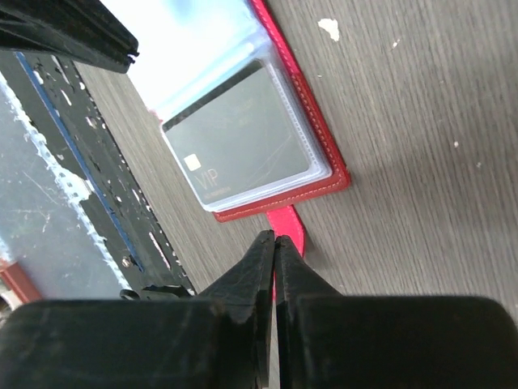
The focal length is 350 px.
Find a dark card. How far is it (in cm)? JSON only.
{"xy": [233, 135], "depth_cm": 17.9}
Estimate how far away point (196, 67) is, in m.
0.172
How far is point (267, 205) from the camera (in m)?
0.198
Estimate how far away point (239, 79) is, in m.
0.162
